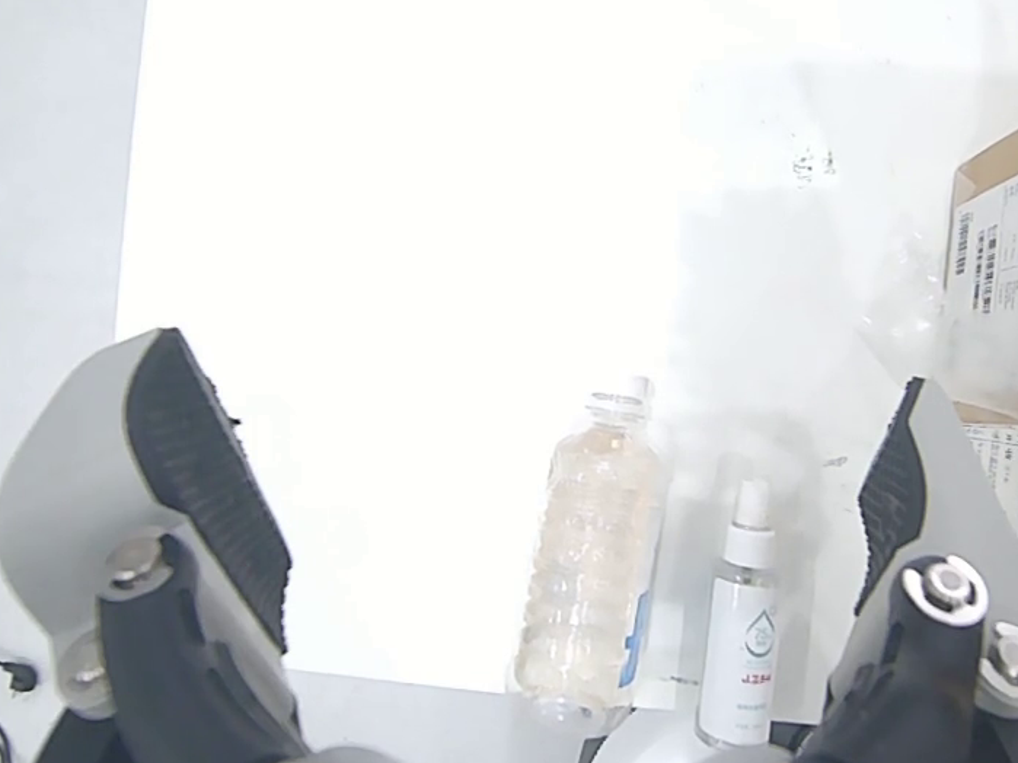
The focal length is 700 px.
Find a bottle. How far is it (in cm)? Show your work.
Location: (600, 529)
Endpoints: (539, 539), (653, 560)
Apparent span = sqrt((653 - 539)**2 + (560 - 539)**2) = 116 px
True span ~ 6.1 cm
Distance from the camera = focal length * true span / apparent span = 700 * 6.1 / 116 = 36.8 cm
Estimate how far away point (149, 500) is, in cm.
8.8
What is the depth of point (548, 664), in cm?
35.7
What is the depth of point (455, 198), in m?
0.407
